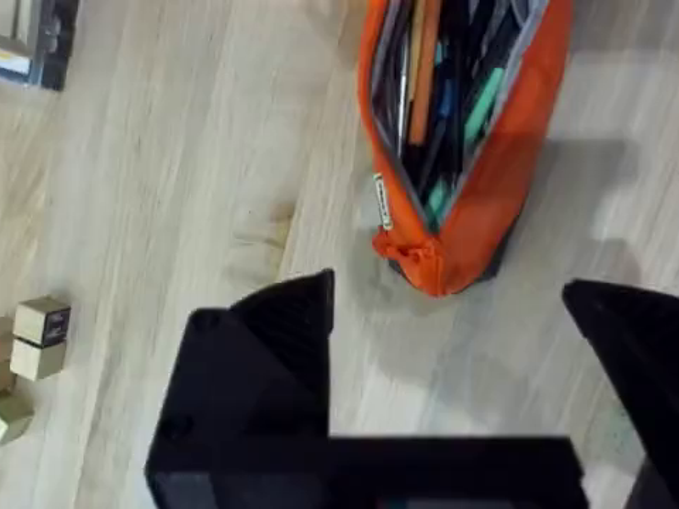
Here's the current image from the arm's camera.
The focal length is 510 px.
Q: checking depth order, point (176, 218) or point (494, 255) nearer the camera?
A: point (494, 255)
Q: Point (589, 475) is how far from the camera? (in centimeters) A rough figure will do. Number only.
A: 36
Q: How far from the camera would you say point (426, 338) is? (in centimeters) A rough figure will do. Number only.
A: 38
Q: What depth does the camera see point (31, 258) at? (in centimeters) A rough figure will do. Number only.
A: 47
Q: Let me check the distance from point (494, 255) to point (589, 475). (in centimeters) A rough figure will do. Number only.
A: 17
